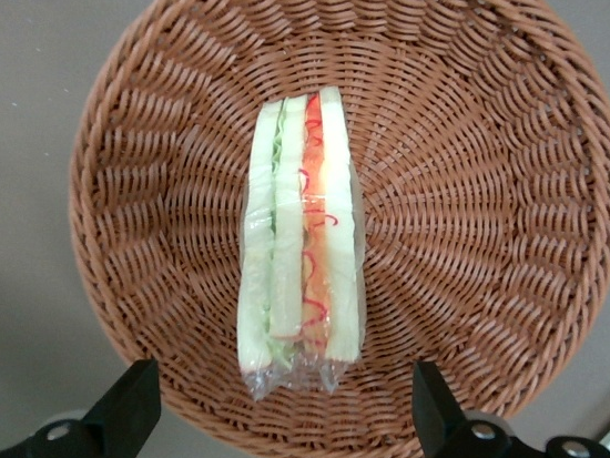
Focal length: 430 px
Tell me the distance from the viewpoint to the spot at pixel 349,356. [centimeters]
16.5
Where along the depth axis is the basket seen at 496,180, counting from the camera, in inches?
10.1
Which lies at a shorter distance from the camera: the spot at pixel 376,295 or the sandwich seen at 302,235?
sandwich seen at 302,235
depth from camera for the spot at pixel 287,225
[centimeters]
18.0
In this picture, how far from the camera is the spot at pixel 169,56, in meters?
0.230
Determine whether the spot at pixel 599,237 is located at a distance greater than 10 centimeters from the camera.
yes
